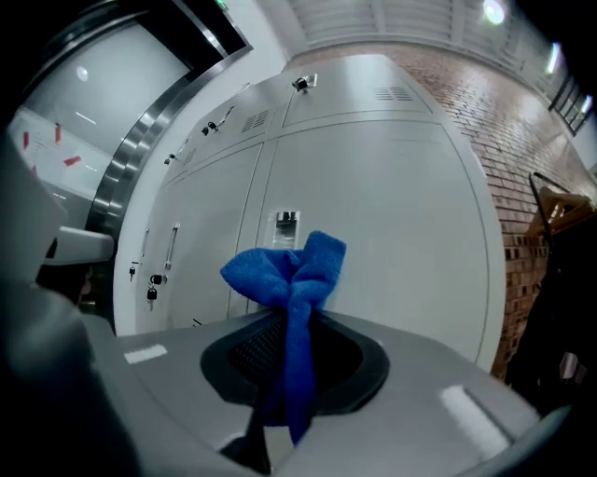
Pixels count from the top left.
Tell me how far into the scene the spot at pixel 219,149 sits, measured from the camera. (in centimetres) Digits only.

28.6

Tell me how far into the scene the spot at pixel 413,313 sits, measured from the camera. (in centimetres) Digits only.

9.2

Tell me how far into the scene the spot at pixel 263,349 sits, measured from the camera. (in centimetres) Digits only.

6.9

